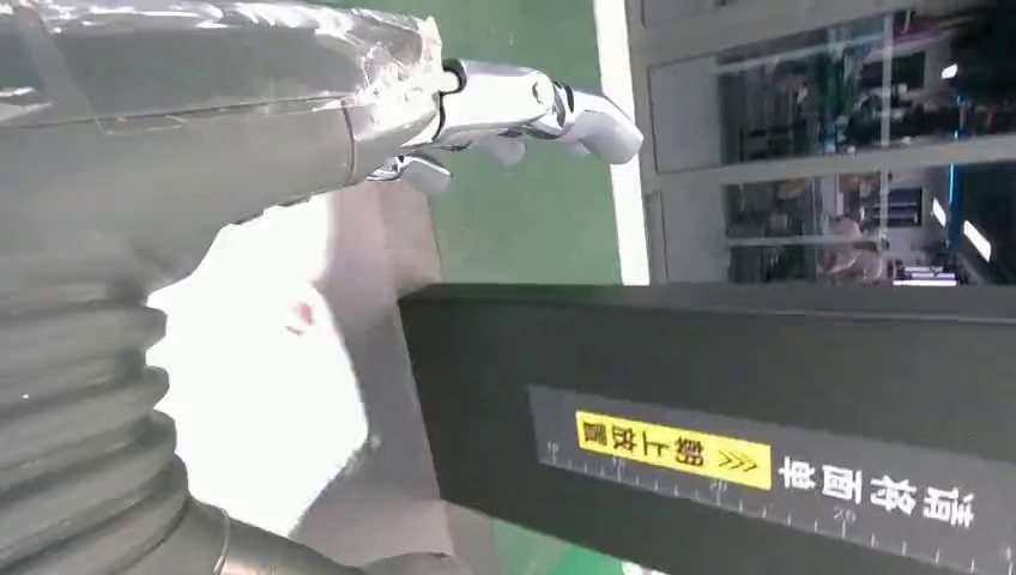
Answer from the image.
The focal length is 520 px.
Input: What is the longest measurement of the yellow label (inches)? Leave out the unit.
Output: 3.6
